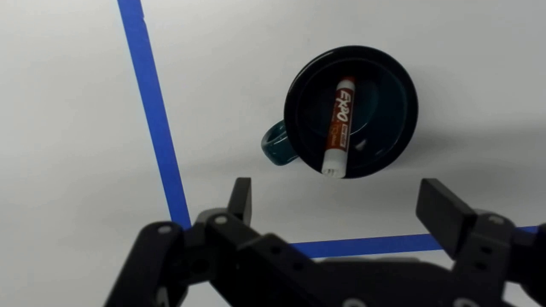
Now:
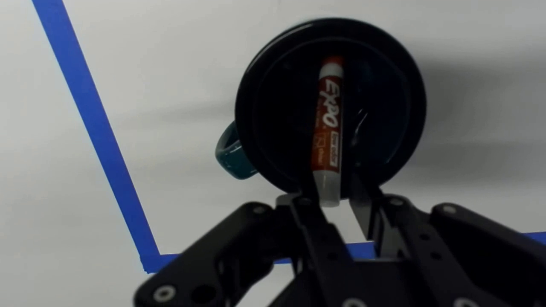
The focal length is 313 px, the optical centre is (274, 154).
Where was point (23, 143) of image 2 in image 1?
[98, 148]
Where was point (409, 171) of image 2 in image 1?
[410, 172]
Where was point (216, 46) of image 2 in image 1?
[259, 72]
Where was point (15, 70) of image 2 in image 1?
[104, 90]
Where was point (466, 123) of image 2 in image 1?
[453, 132]
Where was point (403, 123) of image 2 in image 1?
[402, 119]
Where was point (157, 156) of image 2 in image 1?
[205, 159]
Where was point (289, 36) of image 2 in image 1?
[324, 58]
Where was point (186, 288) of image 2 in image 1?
on the gripper
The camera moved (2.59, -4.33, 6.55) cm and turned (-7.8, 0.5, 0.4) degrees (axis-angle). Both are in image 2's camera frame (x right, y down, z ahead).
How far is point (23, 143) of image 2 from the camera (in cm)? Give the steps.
In image 1: (98, 148)
Lens distortion: small
With the camera's turn undone = (98, 148) rotated by (7.8, -0.5, -0.4) degrees = (92, 106)
Shift in x = 92 - 23 = 69 px
Pixels from centre = 92 - 274 = -182 px
Depth = (focal length * move right - pixels from centre * move ahead) / shift = (313 * 2.59 - (-182) * 6.55) / 69 = (810.67 - (-1192.1)) / 69 = 2002.77 / 69 = 29.0 cm
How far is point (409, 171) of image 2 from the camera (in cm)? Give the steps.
In image 1: (410, 172)
Lens distortion: small
With the camera's turn undone = (410, 172) rotated by (7.8, -0.5, -0.4) degrees = (407, 128)
Shift in y = 128 - 171 = -43 px
Pixels from centre = 128 - 154 = -26 px
Depth = (focal length * move down - pixels from centre * move ahead) / shift = (313 * (-4.33) - (-26) * 6.55) / (-43) = (-1355.29 - (-170.3)) / (-43) = -1184.99 / (-43) = 27.6 cm
